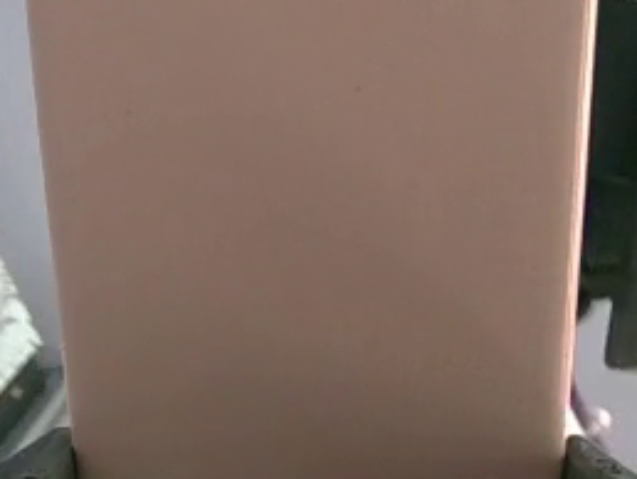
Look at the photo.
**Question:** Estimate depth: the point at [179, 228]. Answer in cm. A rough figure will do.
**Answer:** Its depth is about 13 centimetres.

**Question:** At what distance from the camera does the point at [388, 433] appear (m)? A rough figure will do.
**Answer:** Roughly 0.13 metres from the viewpoint.

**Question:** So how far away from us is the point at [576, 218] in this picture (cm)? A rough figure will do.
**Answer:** Roughly 13 centimetres from the viewpoint.

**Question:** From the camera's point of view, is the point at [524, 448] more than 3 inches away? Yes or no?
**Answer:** yes

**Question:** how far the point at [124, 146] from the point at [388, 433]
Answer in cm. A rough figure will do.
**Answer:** Close to 5 centimetres.

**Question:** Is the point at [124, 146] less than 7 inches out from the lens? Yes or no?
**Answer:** yes

